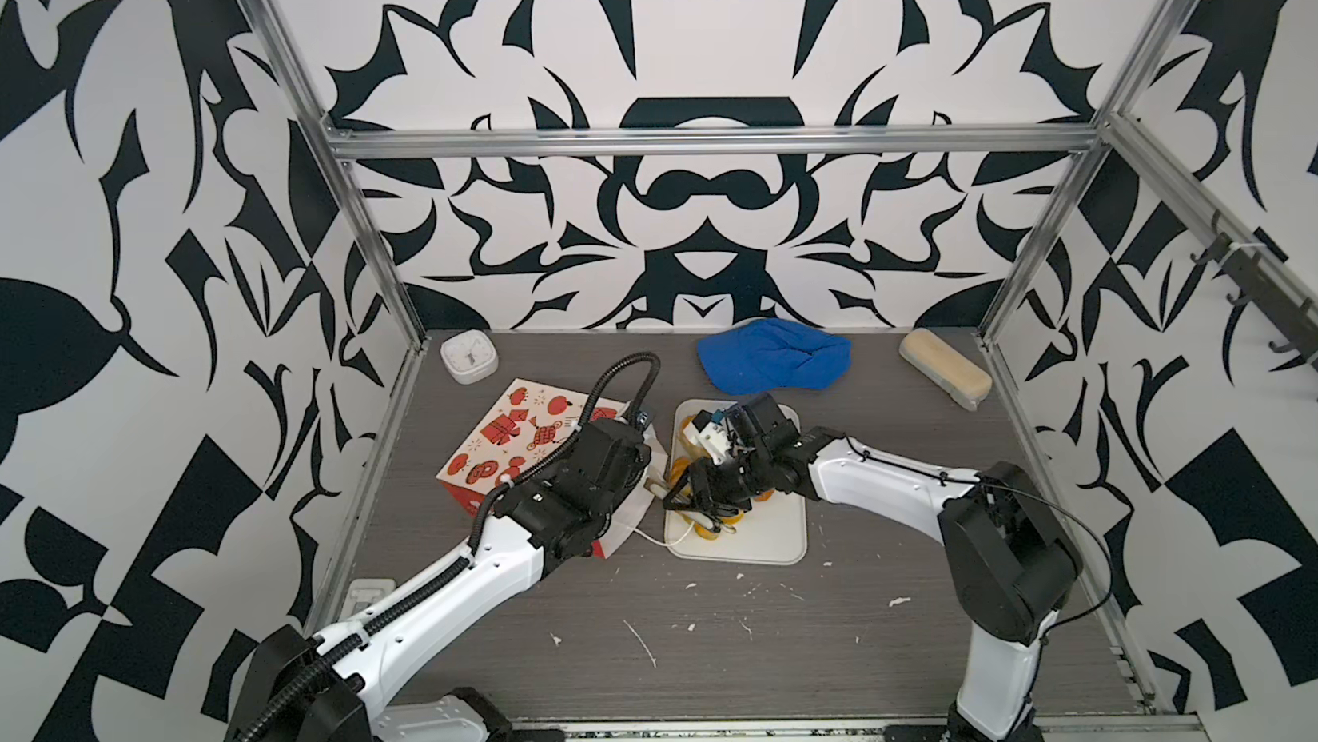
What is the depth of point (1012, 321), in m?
1.201
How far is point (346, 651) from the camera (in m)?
0.422
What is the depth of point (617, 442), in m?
0.610
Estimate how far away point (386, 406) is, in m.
1.184
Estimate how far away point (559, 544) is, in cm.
56.1
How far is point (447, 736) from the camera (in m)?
0.587
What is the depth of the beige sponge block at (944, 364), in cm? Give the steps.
Edge pixels: (902, 332), (985, 397)
True size ~ 18.7 cm
Apparent size = sqrt((985 - 902)**2 + (397 - 332)**2) = 105 px
Focal length ~ 610 px
Distance = focal length * true size / apparent size = 610 * 18.7 / 105 = 108.6 cm
